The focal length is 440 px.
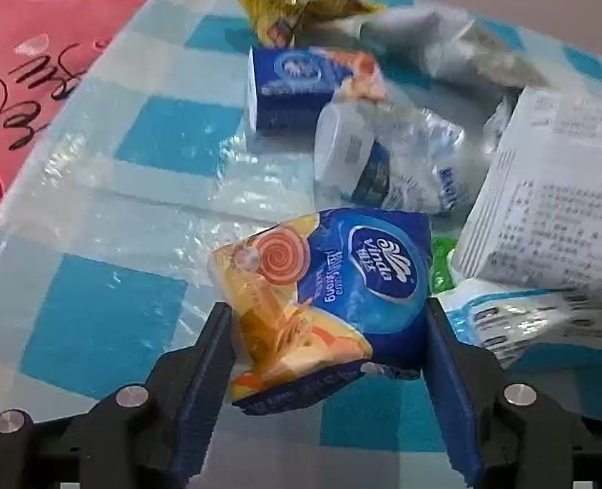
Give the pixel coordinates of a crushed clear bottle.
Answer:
(391,159)

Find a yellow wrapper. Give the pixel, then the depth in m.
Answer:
[298, 3], 0.249 m

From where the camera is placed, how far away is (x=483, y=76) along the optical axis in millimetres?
202

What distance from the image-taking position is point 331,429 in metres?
0.14

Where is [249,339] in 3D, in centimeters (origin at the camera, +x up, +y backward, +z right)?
(-2.6, -11.6, -1.4)

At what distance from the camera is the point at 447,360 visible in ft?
0.30

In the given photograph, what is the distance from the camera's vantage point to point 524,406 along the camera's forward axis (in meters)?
0.07

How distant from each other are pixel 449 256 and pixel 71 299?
157 millimetres

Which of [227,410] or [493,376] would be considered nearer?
[493,376]

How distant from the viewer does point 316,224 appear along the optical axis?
12.7 cm

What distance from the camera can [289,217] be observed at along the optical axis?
7.60 inches

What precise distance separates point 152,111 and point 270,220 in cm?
9.6

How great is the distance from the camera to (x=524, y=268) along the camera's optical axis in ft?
0.48

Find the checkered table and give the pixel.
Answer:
(97, 327)

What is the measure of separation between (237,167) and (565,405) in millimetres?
185

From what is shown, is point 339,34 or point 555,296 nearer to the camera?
point 555,296

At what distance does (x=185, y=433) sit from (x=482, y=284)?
0.12 m

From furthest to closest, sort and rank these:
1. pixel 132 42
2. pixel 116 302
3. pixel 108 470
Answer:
1. pixel 132 42
2. pixel 116 302
3. pixel 108 470

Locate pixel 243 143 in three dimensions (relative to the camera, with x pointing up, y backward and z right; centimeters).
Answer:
(5.1, -21.7, -2.9)

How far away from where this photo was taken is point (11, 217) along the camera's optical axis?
169 mm

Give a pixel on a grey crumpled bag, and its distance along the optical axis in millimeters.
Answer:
[446,41], 223 millimeters
